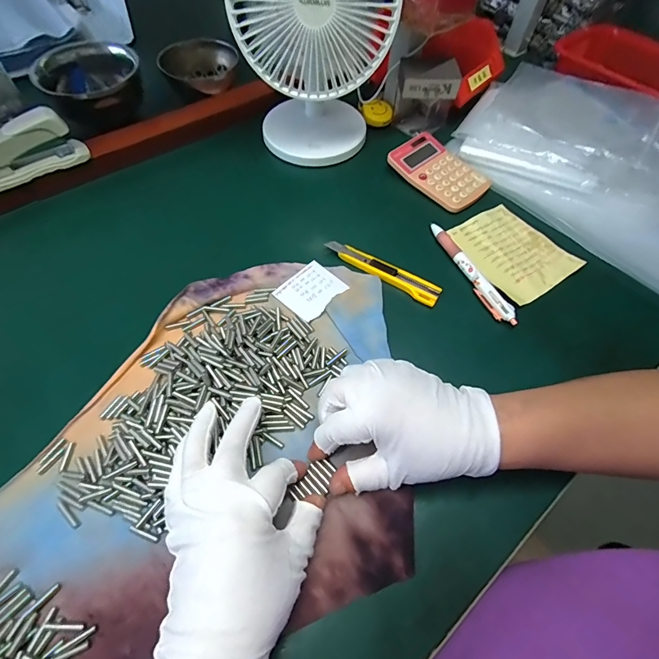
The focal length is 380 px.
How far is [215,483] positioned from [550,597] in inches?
8.37

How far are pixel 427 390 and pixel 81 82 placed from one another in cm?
57.4

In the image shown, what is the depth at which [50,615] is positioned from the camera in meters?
0.251

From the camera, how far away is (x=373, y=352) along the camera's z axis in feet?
1.158

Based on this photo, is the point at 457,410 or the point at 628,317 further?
the point at 628,317

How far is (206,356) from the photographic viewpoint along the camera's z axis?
332mm

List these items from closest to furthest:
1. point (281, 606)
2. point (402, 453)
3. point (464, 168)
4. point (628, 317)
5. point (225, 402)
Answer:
point (281, 606), point (402, 453), point (225, 402), point (628, 317), point (464, 168)

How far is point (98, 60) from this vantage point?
1.707ft

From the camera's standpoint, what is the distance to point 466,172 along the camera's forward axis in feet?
1.541

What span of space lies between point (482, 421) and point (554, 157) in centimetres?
36.3

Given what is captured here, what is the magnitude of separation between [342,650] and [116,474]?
0.658 ft

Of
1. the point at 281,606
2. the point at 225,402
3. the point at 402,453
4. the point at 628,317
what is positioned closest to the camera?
the point at 281,606

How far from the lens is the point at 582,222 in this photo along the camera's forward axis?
0.440 meters

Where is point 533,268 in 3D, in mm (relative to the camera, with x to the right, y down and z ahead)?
(218, -66, 412)

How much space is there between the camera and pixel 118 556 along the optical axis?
0.269m

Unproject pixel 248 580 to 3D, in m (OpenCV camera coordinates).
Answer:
(-0.045, 0.139, 0.212)

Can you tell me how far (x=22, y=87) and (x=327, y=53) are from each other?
362 mm

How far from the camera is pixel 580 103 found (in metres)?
0.497

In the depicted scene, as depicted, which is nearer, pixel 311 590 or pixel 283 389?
pixel 311 590

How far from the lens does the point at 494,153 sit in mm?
479

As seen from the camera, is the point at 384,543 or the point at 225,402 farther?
the point at 225,402

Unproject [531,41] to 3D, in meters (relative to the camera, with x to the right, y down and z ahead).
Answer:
(0.350, -0.499, 0.665)

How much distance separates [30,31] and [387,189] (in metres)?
0.604
